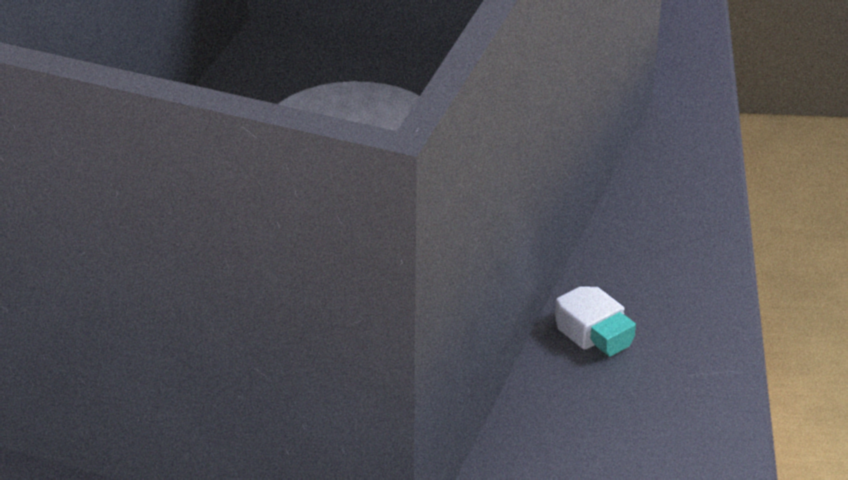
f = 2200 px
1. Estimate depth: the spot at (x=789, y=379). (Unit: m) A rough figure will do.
Looks like 2.14 m.
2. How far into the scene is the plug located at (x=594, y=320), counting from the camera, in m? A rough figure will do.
The camera is 0.83 m from the plug located at (x=594, y=320).
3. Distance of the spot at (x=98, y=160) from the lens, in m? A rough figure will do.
I'd say 0.69 m.
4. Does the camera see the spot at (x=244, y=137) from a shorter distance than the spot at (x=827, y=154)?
yes
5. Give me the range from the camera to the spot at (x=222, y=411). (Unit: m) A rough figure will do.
It's about 0.74 m away.
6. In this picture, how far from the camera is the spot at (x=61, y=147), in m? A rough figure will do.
Its depth is about 0.69 m.
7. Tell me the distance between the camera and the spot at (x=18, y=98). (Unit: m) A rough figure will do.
Roughly 0.69 m.
